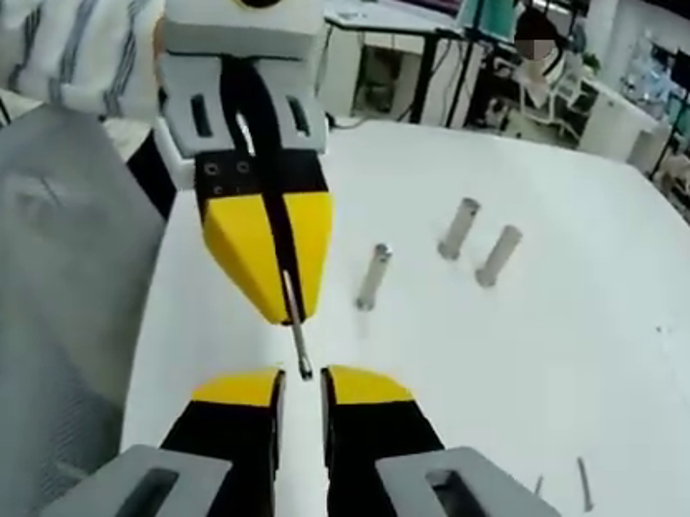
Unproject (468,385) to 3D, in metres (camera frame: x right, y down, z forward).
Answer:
(0.100, 0.102, 0.255)

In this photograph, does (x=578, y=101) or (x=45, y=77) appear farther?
(x=578, y=101)

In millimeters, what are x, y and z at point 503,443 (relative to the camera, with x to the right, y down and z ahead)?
(124, 143, 222)

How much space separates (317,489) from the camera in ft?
0.604

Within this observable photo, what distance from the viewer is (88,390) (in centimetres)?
19.7

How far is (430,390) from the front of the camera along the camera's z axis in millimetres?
249

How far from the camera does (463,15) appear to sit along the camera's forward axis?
52.5 cm

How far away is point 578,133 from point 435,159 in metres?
3.565

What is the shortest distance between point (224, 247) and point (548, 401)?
28.9 cm

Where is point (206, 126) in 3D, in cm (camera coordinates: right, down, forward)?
(-5.5, -5.3, 12.6)

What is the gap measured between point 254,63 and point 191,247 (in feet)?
0.661

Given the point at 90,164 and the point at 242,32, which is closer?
the point at 242,32

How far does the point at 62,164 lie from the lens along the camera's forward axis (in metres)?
0.195

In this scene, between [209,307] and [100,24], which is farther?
[209,307]

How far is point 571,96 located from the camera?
2.792 m

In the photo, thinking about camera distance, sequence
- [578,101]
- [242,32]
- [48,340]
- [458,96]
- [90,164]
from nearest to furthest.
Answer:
[242,32], [48,340], [90,164], [458,96], [578,101]

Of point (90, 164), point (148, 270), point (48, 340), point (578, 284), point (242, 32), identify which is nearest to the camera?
point (242, 32)

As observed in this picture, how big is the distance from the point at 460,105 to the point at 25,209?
231.6cm

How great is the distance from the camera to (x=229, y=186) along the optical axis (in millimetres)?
118

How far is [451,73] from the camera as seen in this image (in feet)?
6.007

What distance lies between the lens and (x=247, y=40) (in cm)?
13.5

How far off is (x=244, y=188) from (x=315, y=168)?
0.033 m

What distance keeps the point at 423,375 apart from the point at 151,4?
33.1 cm
